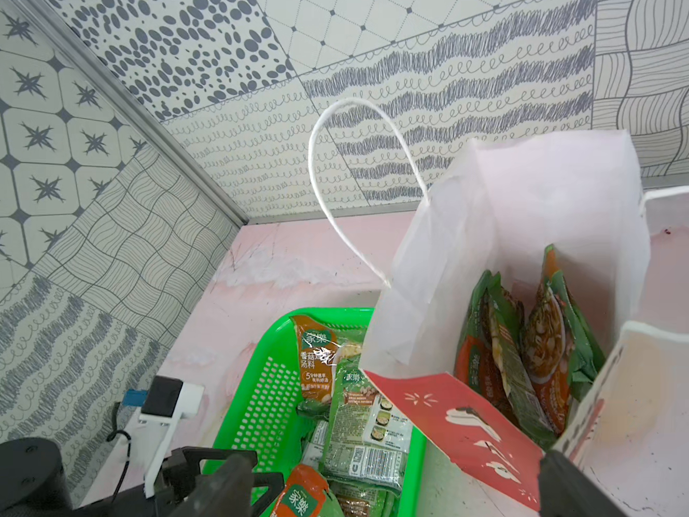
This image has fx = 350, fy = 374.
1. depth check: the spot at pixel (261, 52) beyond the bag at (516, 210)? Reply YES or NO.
YES
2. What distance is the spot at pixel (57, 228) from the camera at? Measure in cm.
68.2 cm
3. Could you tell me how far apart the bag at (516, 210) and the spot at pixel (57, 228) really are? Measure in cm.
75.3 cm
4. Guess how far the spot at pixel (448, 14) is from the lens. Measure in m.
0.427 m
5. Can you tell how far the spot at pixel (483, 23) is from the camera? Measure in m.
0.418 m
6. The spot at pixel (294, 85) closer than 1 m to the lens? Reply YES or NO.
YES
